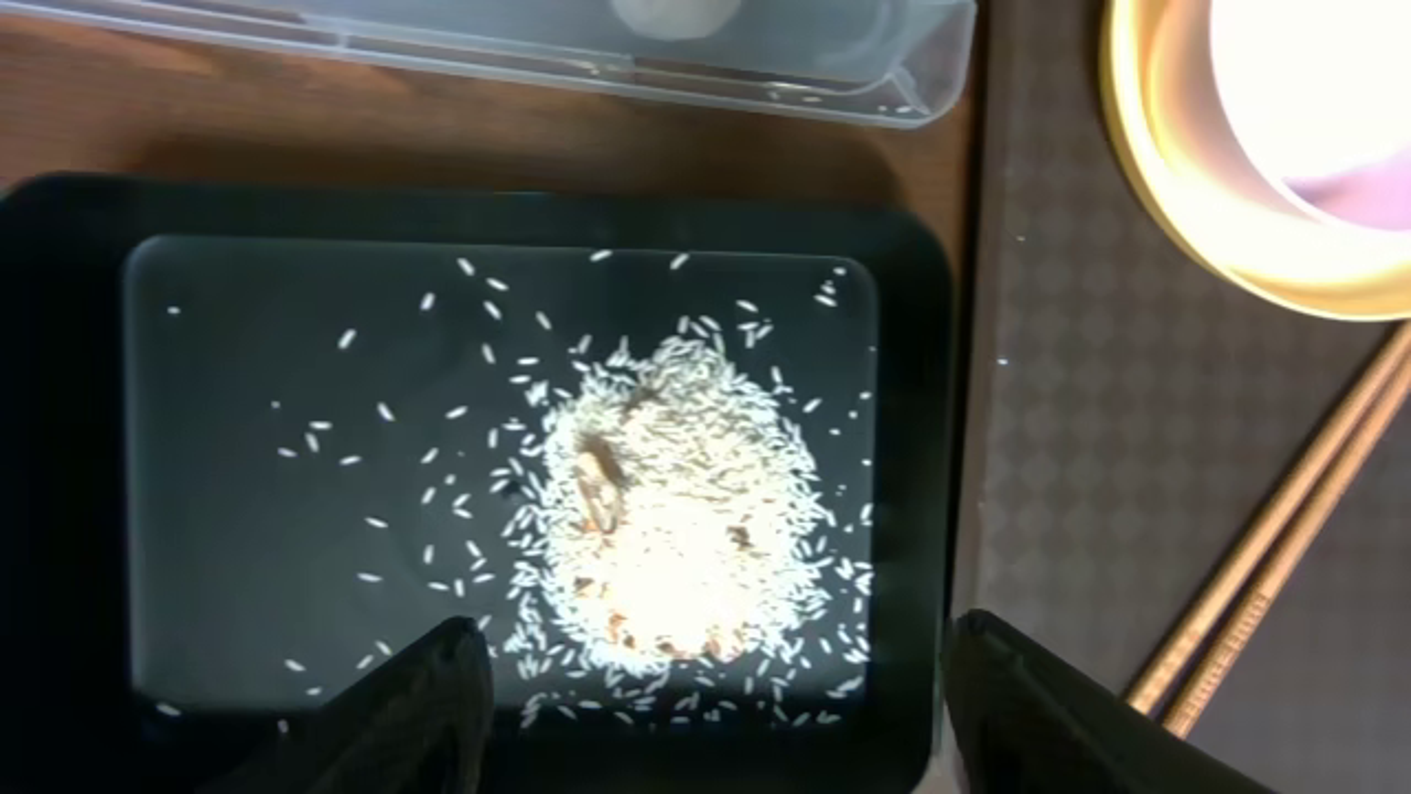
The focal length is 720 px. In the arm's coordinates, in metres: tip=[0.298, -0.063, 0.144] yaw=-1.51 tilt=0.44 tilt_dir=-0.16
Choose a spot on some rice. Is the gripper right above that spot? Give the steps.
Rice: at (671, 519)
Where the gripper would land: (662, 486)
Gap right in the picture ≈ 0.003 m
Gap up in the picture ≈ -0.011 m
Picture right, in the arm's axes = (cos(yaw), sin(yaw)) = (cos(-1.51), sin(-1.51)) = (0.061, -0.998)
Picture up, in the arm's axes = (-sin(yaw), cos(yaw)) = (0.998, 0.061)
Move = gap right × picture right + gap up × picture up = 0.003 × (0.061, -0.998) + (-0.011) × (0.998, 0.061) = (-0.011, -0.004) m
Target = tip + move = (0.298, -0.063) + (-0.011, -0.004) = (0.287, -0.067) m
Distance to move = √((-0.011)² + (-0.004)²) = 0.012 m
Lined up (within 0.02 m)? 0.012 < 0.02, so yes
